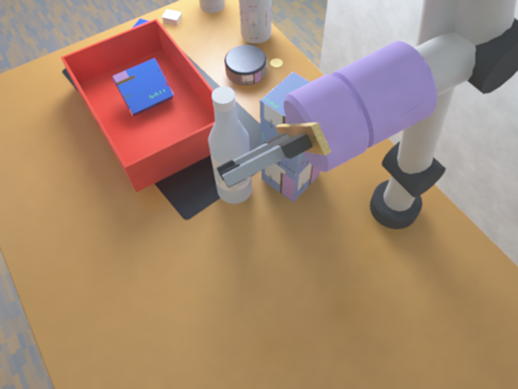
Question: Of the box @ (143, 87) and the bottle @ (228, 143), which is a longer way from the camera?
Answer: The box.

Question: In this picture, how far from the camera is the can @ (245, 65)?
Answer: Around 35.5 inches.

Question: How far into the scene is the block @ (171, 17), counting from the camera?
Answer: Around 39.7 inches.

